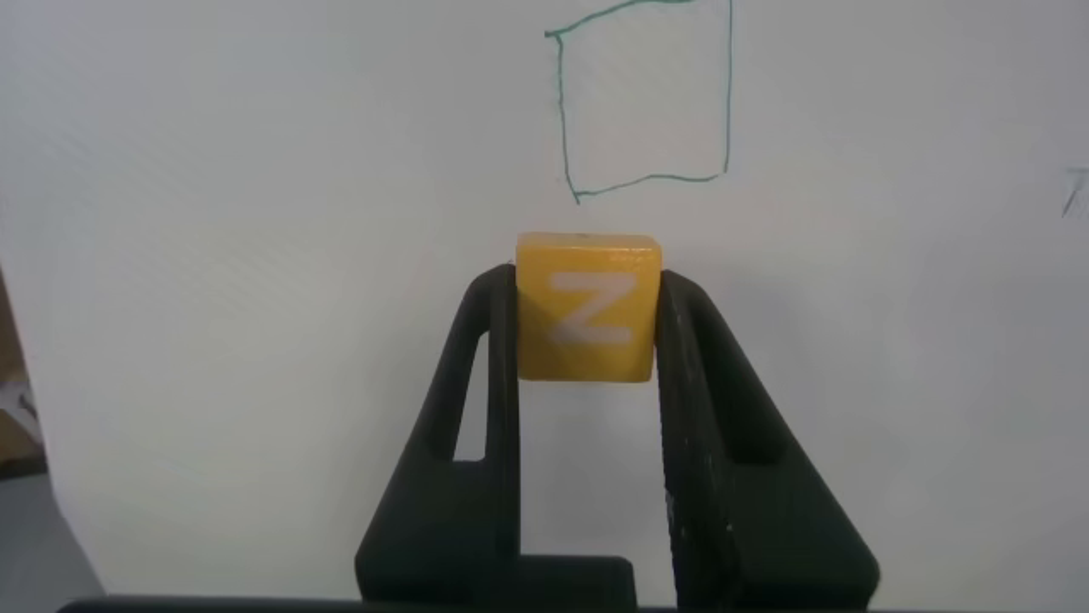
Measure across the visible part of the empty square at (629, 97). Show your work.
Physical span ≈ 4.9 cm
Edge pixels: (558, 107), (730, 84)
Apparent span = √((730 − 558)² + (107 − 84)²) = 174 px
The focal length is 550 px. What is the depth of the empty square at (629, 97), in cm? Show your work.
Distance from the camera = focal length × physical span ÷ apparent span = 550 × 4.9 ÷ 174 = 15.5 cm
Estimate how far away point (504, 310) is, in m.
0.110
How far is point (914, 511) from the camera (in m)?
0.214
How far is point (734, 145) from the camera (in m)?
0.162
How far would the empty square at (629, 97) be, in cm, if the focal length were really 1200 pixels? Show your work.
Distance from the camera = focal length × physical span ÷ apparent span = 1200 × 4.9 ÷ 174 = 33.8 cm
